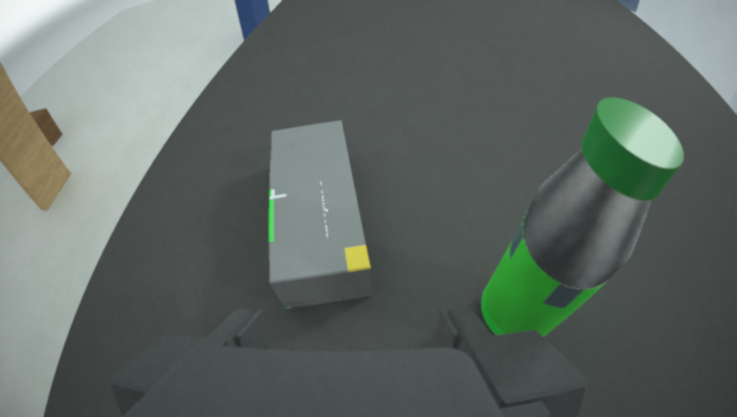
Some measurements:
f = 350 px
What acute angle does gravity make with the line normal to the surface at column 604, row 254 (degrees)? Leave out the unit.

73

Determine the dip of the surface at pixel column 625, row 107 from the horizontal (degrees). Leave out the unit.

0

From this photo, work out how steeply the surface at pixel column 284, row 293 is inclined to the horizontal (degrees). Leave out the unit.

90

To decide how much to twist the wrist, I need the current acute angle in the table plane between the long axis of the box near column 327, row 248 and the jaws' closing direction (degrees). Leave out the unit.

81

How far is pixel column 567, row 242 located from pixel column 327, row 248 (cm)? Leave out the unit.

11.3

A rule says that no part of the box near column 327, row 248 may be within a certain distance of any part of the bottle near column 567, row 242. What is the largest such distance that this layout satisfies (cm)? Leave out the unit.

5.9

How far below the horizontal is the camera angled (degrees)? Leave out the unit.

52

